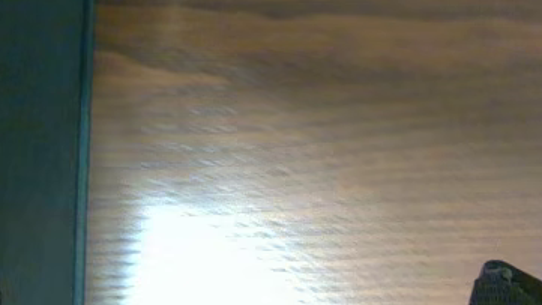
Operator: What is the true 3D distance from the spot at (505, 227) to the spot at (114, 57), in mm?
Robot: Best guess: 137mm.
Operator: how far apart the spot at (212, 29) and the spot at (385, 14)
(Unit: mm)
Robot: 55mm or so.
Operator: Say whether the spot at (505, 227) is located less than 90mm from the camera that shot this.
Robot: No
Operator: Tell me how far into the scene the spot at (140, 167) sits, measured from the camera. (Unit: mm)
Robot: I'd estimate 157mm.
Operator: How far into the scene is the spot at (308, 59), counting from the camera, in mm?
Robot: I'd estimate 155mm.
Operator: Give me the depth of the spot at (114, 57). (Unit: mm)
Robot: Roughly 153mm.
